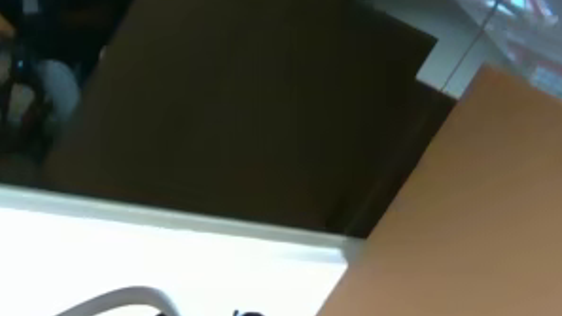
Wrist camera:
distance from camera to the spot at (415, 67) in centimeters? That's 100.4 cm.
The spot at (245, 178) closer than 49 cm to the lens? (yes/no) no
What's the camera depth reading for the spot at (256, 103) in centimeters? Estimated at 78.4 cm.
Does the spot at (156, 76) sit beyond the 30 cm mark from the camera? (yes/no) yes
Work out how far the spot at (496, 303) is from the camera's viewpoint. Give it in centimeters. Roughly 98.1 cm from the viewpoint.
